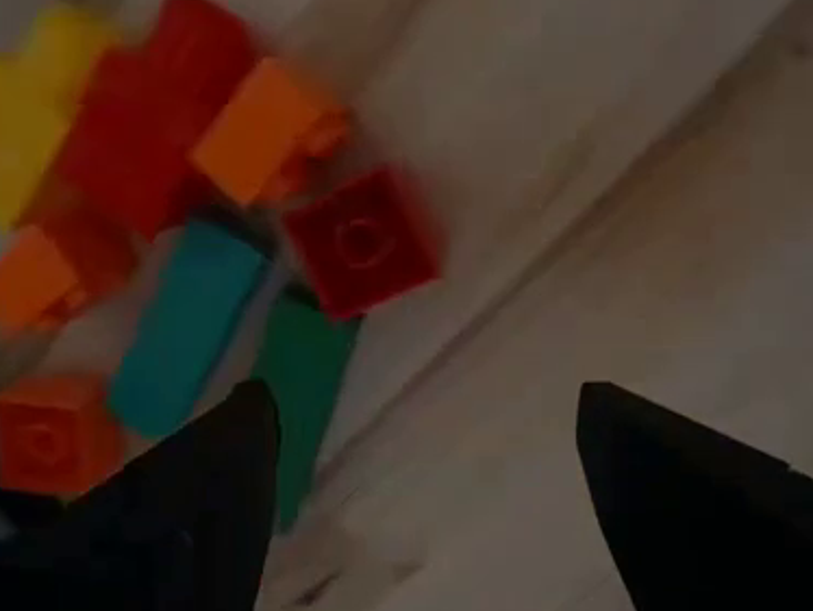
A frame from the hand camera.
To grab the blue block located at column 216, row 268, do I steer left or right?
Left
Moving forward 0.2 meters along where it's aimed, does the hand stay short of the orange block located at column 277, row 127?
No
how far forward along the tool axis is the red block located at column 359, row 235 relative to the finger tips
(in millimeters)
Approx. 80 millimeters
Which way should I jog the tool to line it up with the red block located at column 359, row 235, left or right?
Left
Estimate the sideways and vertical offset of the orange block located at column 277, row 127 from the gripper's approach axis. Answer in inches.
Left by 1.3 inches, up by 1.4 inches
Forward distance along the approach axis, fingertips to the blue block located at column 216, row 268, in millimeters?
Approx. 93 millimeters
